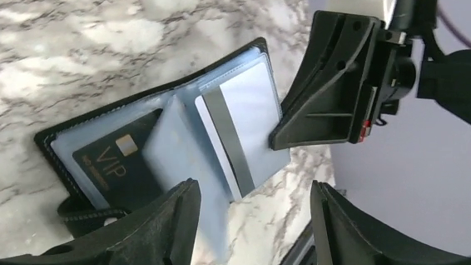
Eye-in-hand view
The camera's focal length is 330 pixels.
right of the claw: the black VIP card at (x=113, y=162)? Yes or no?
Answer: no
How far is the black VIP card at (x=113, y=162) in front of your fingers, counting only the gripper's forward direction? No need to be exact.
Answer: In the pointing direction, the distance still to close between the jaws and the black VIP card at (x=113, y=162) is 3 centimetres.
